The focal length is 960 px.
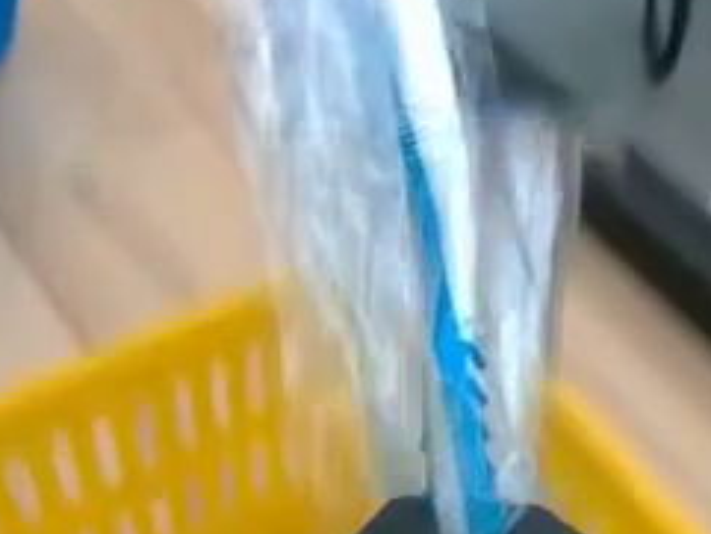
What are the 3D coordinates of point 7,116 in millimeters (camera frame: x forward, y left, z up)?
(263, 92, 39)

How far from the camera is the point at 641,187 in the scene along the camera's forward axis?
255mm

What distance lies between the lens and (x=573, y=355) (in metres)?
0.233

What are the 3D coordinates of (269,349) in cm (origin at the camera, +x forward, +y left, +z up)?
(16.1, 1.4, -1.4)

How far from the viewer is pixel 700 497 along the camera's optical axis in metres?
0.210

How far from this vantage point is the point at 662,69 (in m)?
1.763

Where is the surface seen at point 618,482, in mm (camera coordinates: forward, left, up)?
(141, -40, -33)

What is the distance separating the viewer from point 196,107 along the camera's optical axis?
27.6 cm

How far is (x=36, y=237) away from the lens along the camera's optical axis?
23.6 centimetres

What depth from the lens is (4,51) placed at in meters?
0.267

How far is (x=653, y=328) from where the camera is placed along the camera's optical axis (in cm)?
24.3

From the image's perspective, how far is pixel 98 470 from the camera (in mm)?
152
